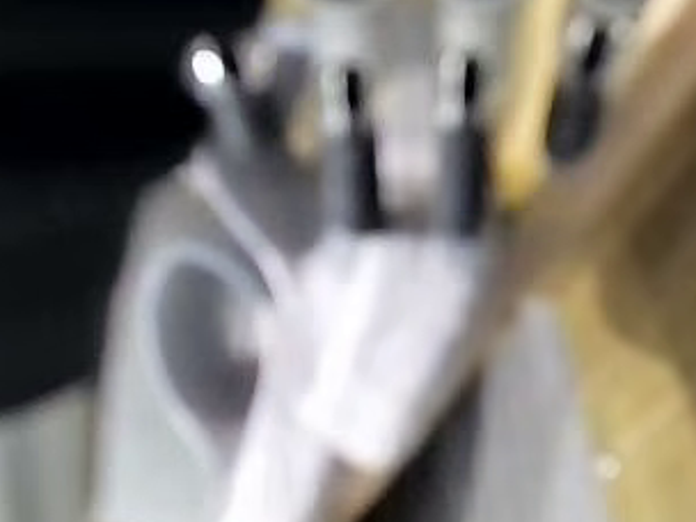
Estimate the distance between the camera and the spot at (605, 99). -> 11.7 centimeters
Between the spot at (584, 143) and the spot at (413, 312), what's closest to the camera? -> the spot at (584, 143)
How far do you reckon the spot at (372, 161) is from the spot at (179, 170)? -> 7.8 centimeters
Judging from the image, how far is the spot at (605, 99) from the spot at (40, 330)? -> 9.0 centimeters
